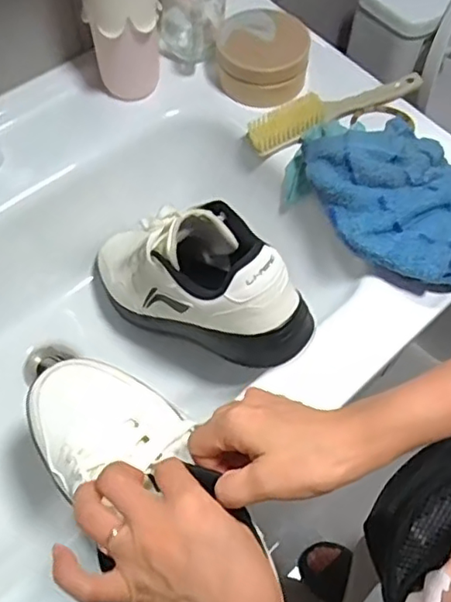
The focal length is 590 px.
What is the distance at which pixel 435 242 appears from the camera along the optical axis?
0.56 metres

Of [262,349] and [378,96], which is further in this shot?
[378,96]

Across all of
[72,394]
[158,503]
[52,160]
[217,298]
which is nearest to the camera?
[158,503]

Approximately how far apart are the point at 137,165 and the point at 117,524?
483 mm

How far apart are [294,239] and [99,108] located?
268mm

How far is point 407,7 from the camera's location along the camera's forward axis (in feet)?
3.39

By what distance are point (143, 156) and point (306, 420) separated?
44.8cm

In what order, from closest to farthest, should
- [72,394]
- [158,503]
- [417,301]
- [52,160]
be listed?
[158,503] < [72,394] < [417,301] < [52,160]

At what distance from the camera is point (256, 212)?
706 millimetres

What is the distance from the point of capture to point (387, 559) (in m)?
0.38

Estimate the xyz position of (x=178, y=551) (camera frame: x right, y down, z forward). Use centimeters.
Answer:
(-2.5, 13.3, 30.8)

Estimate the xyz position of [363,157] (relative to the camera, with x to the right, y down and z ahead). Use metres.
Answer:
(0.137, -0.140, 0.593)

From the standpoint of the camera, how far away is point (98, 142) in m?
0.70

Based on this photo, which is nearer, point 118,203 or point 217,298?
point 217,298

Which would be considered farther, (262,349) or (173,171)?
(173,171)

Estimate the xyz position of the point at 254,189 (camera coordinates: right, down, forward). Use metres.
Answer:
(0.035, -0.127, 0.696)

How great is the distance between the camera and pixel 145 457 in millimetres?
411

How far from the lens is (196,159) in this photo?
699 millimetres

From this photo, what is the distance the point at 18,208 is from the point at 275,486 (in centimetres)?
49.6

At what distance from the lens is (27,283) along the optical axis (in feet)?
2.27

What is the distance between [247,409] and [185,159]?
0.41 meters

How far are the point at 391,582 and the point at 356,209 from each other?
1.155 feet

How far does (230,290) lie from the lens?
0.51 m
